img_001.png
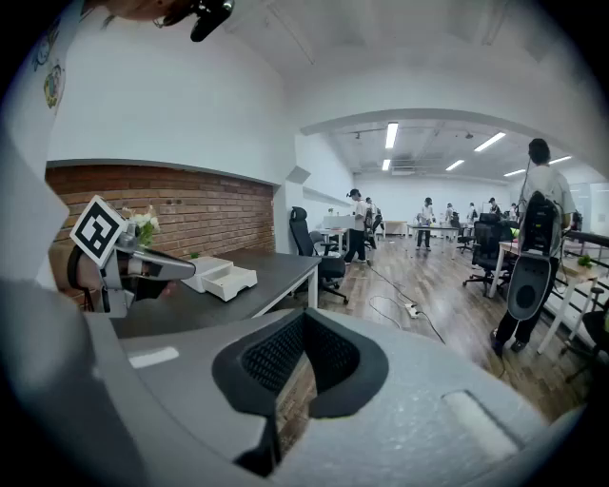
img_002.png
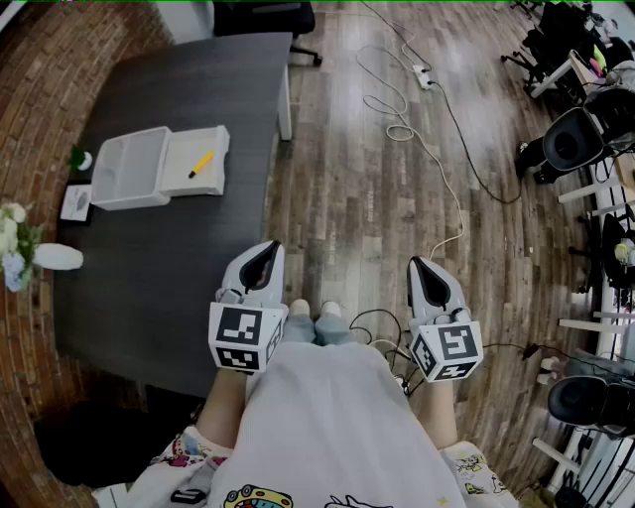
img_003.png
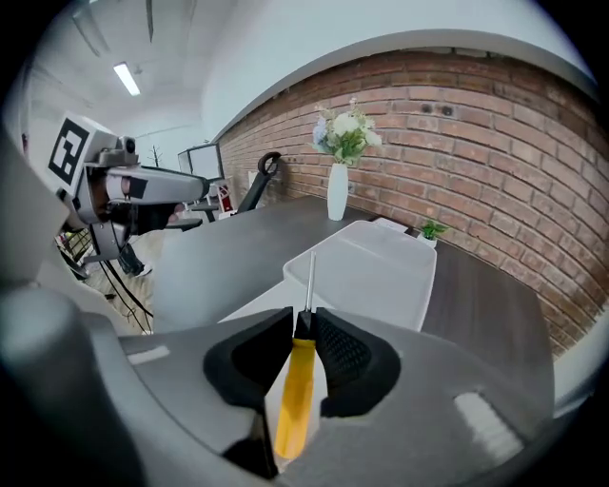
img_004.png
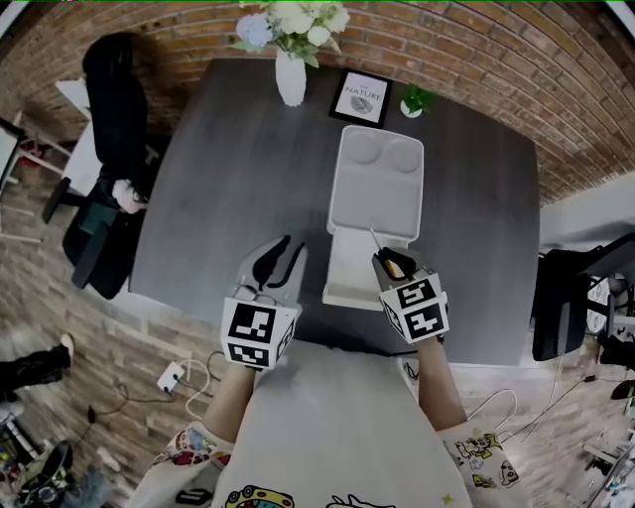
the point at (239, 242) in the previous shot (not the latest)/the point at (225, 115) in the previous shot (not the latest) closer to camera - the point at (239, 242) in the previous shot (not the latest)
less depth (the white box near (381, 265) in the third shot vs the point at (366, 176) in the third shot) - the white box near (381, 265) in the third shot
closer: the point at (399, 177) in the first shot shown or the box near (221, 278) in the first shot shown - the box near (221, 278) in the first shot shown
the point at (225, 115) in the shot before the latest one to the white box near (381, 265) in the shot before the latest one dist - 201 cm
